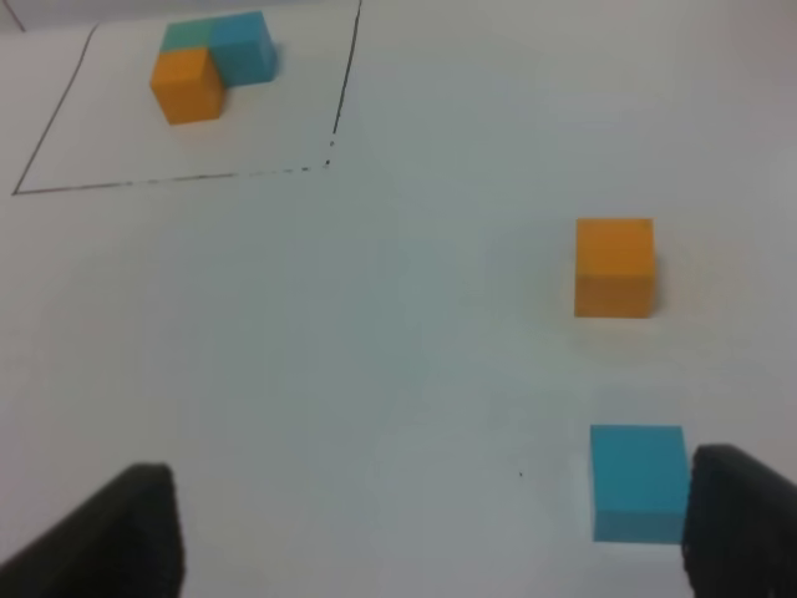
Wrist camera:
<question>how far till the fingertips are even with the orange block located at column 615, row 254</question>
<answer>Counting only the direction the gripper points, the orange block located at column 615, row 254 is ahead of the jaw tips by 25.7cm.</answer>
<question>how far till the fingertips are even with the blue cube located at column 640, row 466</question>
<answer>Counting only the direction the gripper points, the blue cube located at column 640, row 466 is ahead of the jaw tips by 16.5cm.</answer>
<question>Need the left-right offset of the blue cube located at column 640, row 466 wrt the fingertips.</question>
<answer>The lateral move that lines the hand up with the blue cube located at column 640, row 466 is 10.3cm right.</answer>
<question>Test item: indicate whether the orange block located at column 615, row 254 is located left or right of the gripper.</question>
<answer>From the hand's current position, the orange block located at column 615, row 254 is to the right.</answer>
